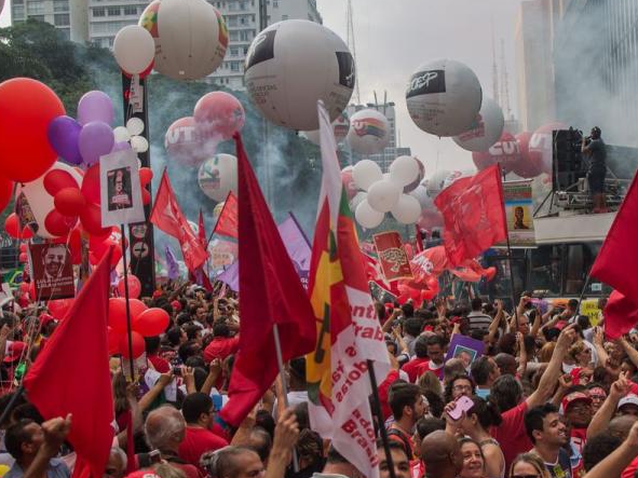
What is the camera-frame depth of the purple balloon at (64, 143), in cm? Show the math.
Edges: (64, 115), (64, 162)
True size across the view ≈ 31.3 cm
Size in pixels = 162 − 115 = 47 px
Focal length ≈ 1110 px
Distance from the camera = focal length × true size ÷ size in pixels = 1110 × 31.3 ÷ 47 = 739.2 cm
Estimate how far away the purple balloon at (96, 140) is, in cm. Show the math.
Edges: (95, 121), (95, 162)
True size across the view ≈ 27.8 cm
Size in pixels = 162 − 121 = 41 px
Distance from the camera = focal length × true size ÷ size in pixels = 1110 × 27.8 ÷ 41 = 752.6 cm
